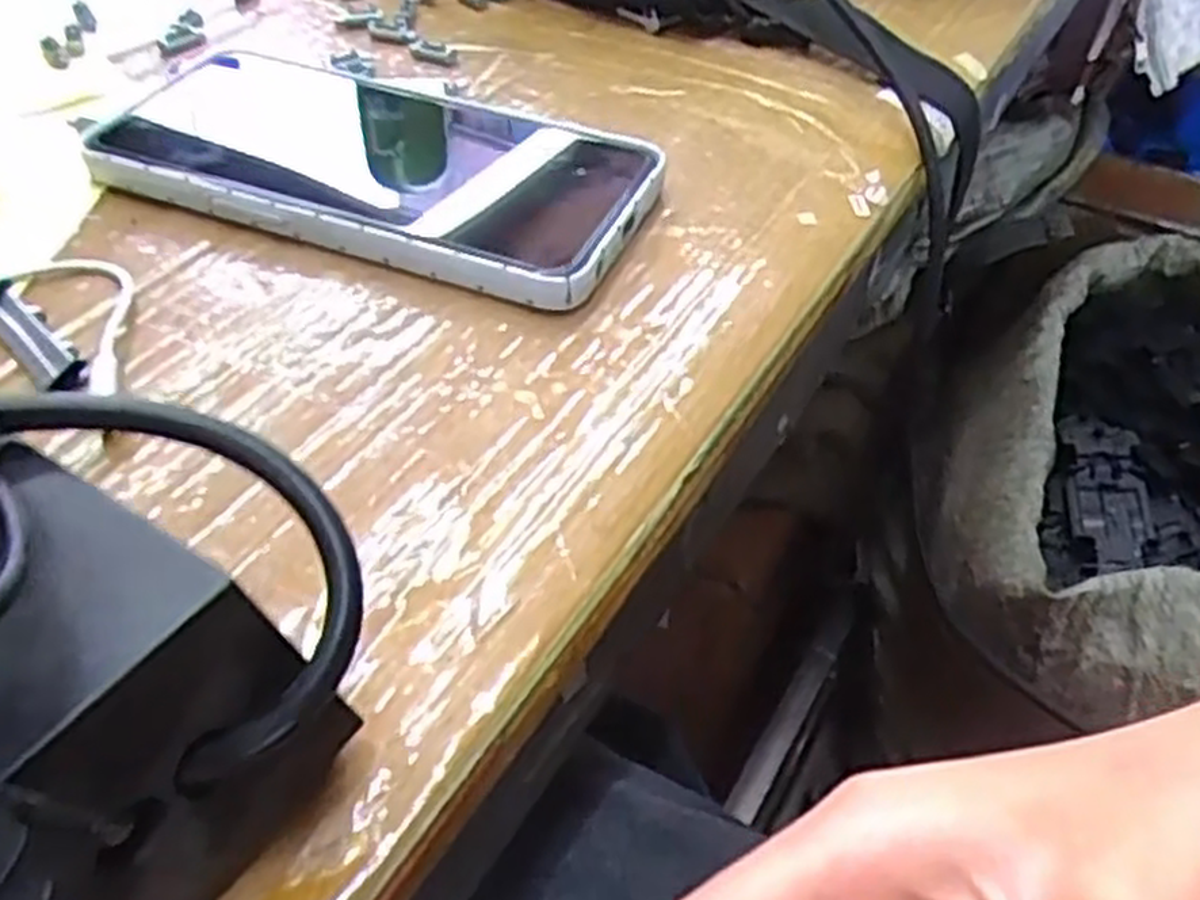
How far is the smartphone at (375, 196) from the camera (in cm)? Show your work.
Edge pixels: (106, 122), (630, 240)
True size across the line of sight ≈ 16.3 cm
Size in pixels = √((630 − 106)² + (240 − 122)²) = 537 px
Focal length ≈ 1030 px
Distance = focal length × true size / size in pixels = 1030 × 16.3 / 537 = 31.3 cm
